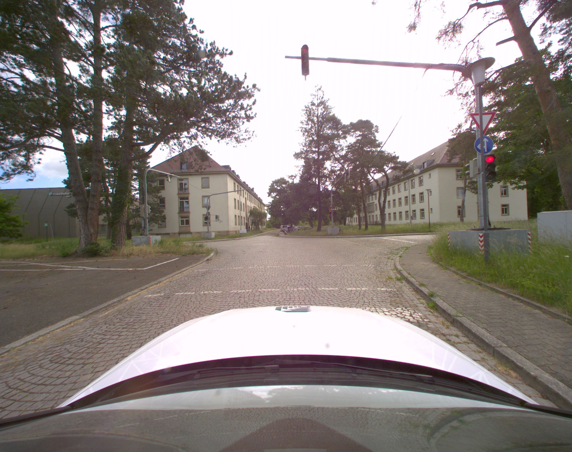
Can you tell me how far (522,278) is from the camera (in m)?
3.85

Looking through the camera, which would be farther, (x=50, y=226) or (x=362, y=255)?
(x=50, y=226)

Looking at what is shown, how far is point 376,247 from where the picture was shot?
14392mm

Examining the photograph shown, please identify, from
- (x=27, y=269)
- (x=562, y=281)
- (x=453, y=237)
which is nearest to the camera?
(x=562, y=281)

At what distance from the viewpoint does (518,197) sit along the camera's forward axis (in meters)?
40.6

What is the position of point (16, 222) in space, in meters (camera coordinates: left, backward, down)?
(36.50, -28.52, -0.29)

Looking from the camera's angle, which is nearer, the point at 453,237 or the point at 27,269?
the point at 453,237

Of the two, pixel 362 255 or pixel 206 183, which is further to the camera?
pixel 206 183

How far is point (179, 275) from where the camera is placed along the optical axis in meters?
7.69

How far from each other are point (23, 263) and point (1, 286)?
6.13 meters

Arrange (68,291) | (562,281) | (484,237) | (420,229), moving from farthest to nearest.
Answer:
(420,229), (484,237), (68,291), (562,281)

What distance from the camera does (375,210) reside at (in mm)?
70427

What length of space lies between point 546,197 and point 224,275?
72.6 feet

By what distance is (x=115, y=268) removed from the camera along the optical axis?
8.76 meters

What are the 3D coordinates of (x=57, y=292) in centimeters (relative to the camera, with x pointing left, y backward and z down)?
(611, -562, 174)

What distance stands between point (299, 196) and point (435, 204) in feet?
91.3

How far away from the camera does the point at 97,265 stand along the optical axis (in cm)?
948

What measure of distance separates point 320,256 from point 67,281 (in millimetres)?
9281

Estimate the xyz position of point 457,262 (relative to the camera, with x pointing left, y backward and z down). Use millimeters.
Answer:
(-4945, -6333, 1104)

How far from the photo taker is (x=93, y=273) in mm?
7855

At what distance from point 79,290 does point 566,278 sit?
10624 millimetres

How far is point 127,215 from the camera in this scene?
13885 millimetres

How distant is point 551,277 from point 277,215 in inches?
1774
